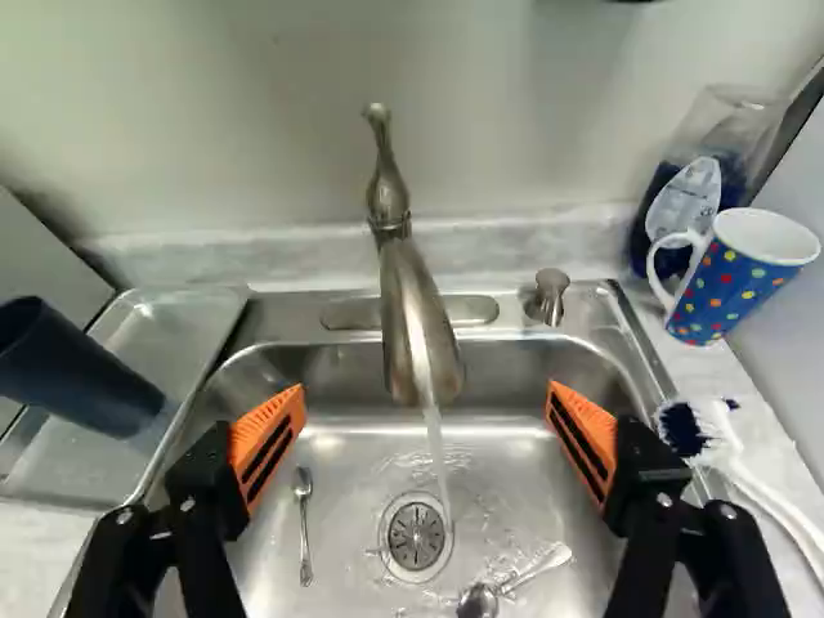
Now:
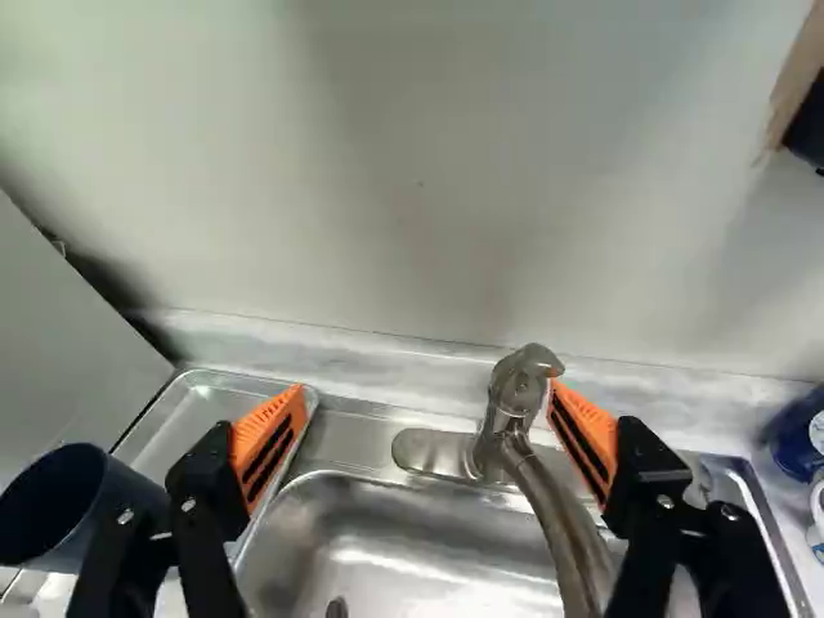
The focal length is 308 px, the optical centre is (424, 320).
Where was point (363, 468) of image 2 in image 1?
[295, 336]
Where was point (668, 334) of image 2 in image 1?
[523, 168]
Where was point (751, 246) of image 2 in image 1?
[549, 58]
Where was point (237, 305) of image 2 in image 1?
[159, 218]
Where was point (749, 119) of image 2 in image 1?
out of view
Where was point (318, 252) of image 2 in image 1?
[211, 138]
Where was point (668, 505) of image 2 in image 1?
on the gripper
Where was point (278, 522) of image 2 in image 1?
[227, 392]
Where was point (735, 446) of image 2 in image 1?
[606, 270]
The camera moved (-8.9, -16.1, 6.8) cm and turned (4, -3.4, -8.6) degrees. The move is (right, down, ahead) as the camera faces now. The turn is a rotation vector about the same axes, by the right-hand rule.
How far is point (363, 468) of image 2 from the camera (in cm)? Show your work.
In image 1: (295, 336)
Lens distortion: small
Without the rotation = (295, 336) rotated by (-4, 3.4, 8.6) degrees = (313, 339)
Parallax in y = 339 - 468 = -129 px
Pixels from centre = 339 - 320 = 19 px
Depth = (focal length * move down - pixels from centre * move ahead) / parallax = (308 * (-16.1) - 19 * 6.8) / (-129) = (-4958.8 - 129.2) / (-129) = -5088 / (-129) = 39.4 cm
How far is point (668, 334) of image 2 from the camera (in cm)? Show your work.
In image 1: (523, 168)
Lens distortion: small
Without the rotation = (523, 168) rotated by (-4, 3.4, 8.6) degrees = (560, 208)
Parallax in y = 208 - 334 = -126 px
Pixels from centre = 208 - 320 = -112 px
Depth = (focal length * move down - pixels from centre * move ahead) / parallax = (308 * (-16.1) - (-112) * 6.8) / (-126) = (-4958.8 - (-761.6)) / (-126) = -4197.2 / (-126) = 33.3 cm
